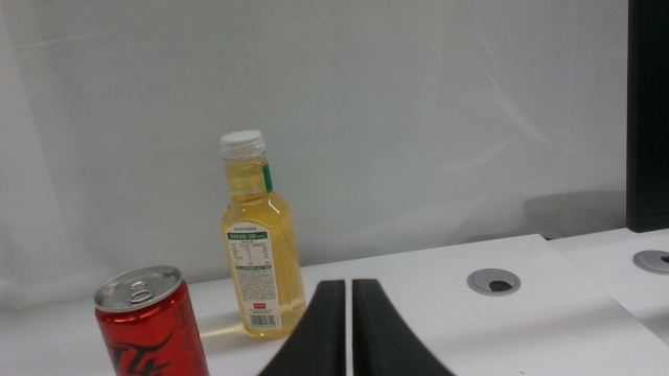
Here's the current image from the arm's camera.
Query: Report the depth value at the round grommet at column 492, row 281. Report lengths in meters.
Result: 0.524 m
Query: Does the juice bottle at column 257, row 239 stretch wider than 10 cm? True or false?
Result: false
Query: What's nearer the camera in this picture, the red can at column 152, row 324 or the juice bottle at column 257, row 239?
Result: the red can
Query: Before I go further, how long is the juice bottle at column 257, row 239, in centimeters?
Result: 20.6 cm
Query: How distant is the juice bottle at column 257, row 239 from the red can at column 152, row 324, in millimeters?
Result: 142 mm
